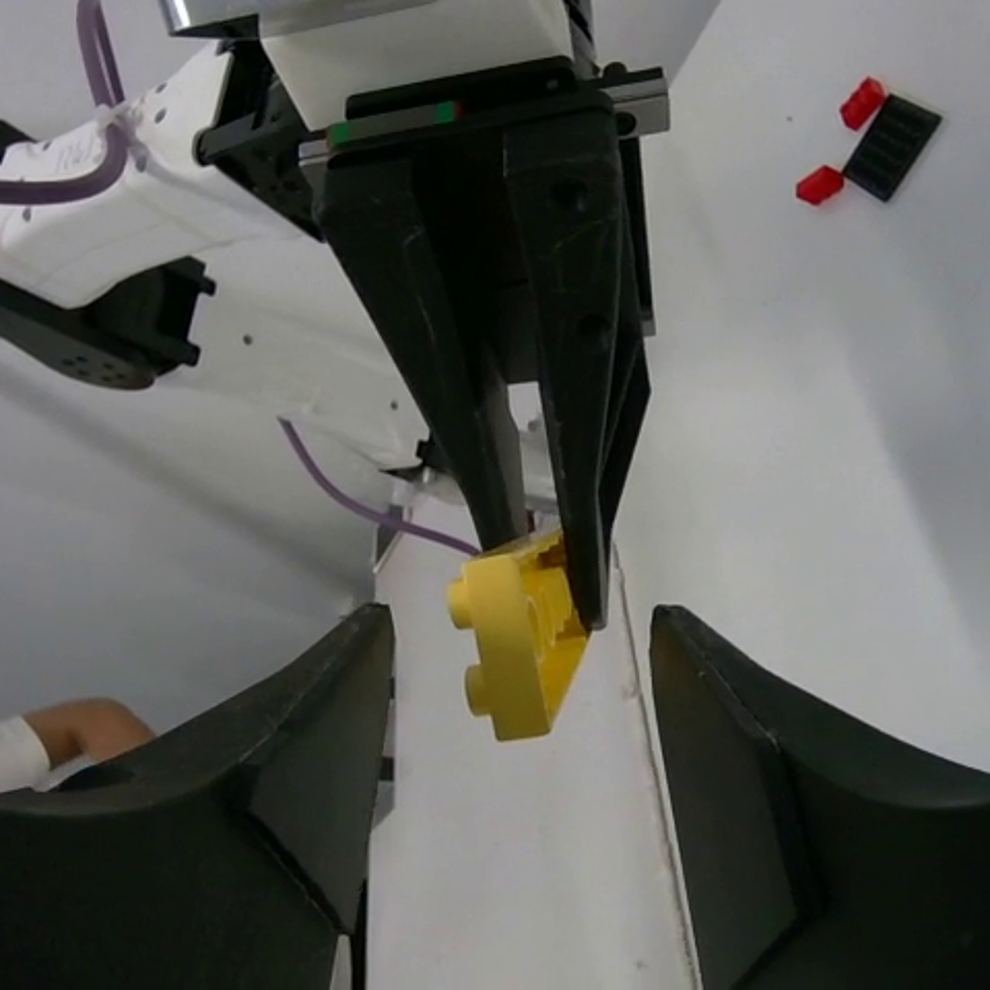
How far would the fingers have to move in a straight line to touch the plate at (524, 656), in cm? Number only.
1.1
